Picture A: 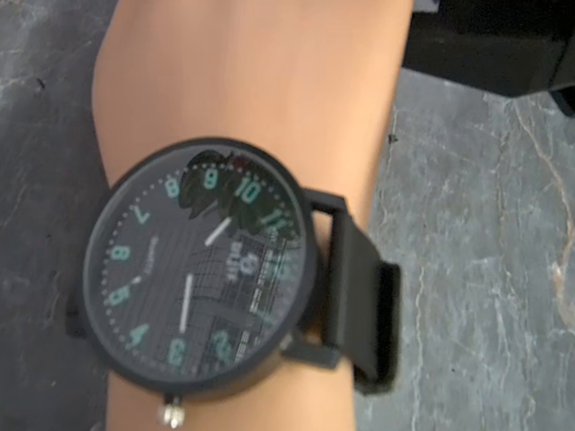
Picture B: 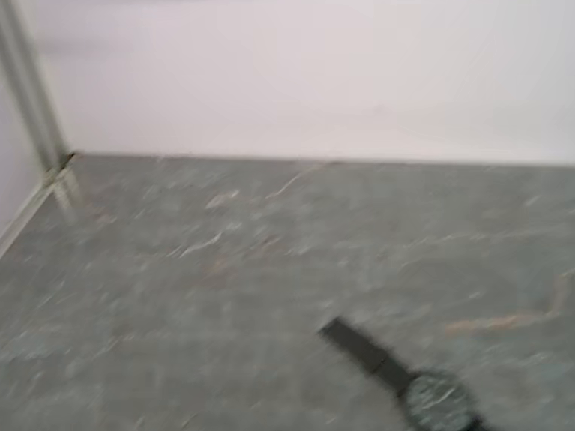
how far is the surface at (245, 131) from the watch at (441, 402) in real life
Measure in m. 0.334
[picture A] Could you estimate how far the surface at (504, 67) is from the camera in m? 0.136
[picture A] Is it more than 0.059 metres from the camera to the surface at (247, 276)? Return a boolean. True
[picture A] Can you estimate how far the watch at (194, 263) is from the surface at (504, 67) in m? 0.095
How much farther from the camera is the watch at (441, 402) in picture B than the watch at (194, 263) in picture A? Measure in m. 0.259
